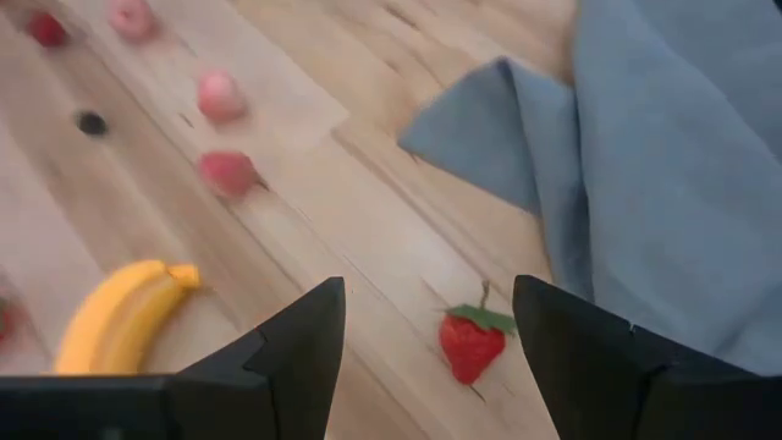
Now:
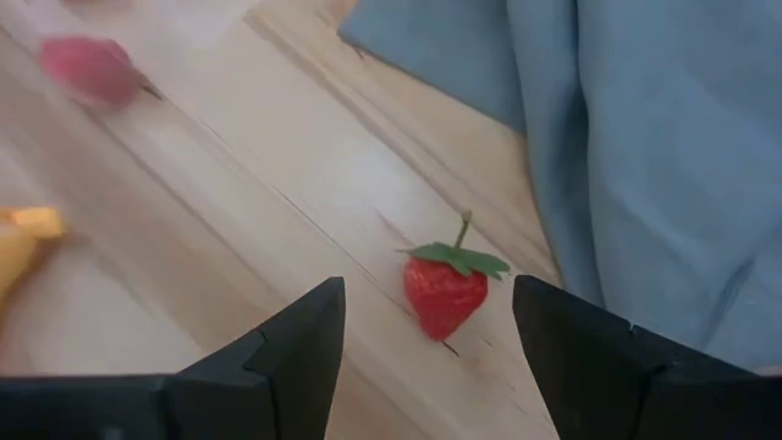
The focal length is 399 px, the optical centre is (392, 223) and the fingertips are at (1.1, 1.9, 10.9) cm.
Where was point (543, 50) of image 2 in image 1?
[552, 154]
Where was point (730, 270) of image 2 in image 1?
[714, 342]
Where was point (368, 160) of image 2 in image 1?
[416, 238]
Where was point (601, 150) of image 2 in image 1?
[601, 234]
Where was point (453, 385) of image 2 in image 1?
[479, 425]
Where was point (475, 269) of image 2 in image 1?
[494, 327]
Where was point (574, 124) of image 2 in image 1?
[580, 211]
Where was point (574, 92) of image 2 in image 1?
[579, 186]
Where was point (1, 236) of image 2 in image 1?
[164, 284]
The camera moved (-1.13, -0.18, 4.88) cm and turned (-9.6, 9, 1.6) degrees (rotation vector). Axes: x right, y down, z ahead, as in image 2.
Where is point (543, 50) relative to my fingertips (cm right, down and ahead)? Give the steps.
Match in image 1: (552, 154)
Lens distortion: small
Corrected for the turn = (552, 154) rotated by (9.6, -9, -1.6) degrees = (485, 84)
Shift in x = 485 − 543 = -58 px
Pixels from centre = 485 − 392 = 93 px
Depth = (focal length × move right − pixels from centre × move ahead) ÷ shift = (399 × (-1.13) − 93 × 4.88) ÷ (-58) = (-450.87 − 453.84) ÷ (-58) = -904.71 ÷ (-58) = 15.6 cm
Right of the camera = (x − centre x) × depth ÷ focal length = (543 − 392) × 15.6 ÷ 399 = 5.9 cm
Down from the camera = (y − centre y) × depth ÷ focal length = (50 − 223) × 15.6 ÷ 399 = -6.8 cm
From the fingertips = (right, down, depth) − fingertips = (5.9, -6.8, 15.6) − (1.1, 1.9, 10.9) = (4.8, -8.7, 4.7) cm
Would the fingertips close on that exact spot? no
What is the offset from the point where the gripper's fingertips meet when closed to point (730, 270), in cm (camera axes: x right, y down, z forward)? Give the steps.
Match in image 1: (714, 342)
Lens distortion: small
Corrected for the turn = (714, 342) rotated by (9.6, -9, -1.6) degrees = (616, 257)
Shift in x = 616 − 730 = -114 px
Pixels from centre = 616 − 392 = 224 px
Depth = (focal length × move right − pixels from centre × move ahead) ÷ shift = (399 × (-1.13) − 224 × 4.88) ÷ (-114) = (-450.87 − 1093.12) ÷ (-114) = -1543.99 ÷ (-114) = 13.5 cm
Right of the camera ≈ 11.6 cm
Down from the camera ≈ 1.6 cm
From the fingertips = (right, down, depth) − fingertips = (11.6, 1.6, 13.5) − (1.1, 1.9, 10.9) = (10.5, -0.3, 2.6) cm
Would the fingertips close on that exact spot? no
